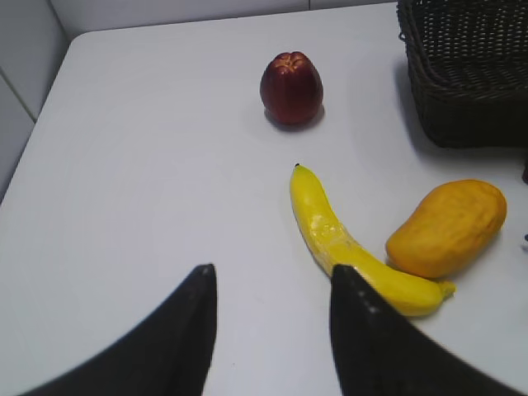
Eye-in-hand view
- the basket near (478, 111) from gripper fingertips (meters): 0.378
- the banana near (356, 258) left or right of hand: right
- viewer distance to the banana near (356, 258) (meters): 0.352
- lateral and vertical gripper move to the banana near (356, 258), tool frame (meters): right 0.076, then down 0.110
